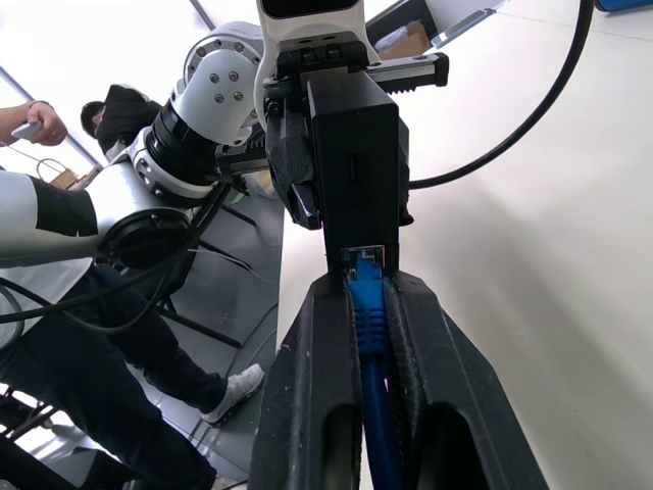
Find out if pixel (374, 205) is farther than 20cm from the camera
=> No
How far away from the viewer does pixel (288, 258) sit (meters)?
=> 0.369m
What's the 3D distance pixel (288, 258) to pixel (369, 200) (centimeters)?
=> 28.0cm
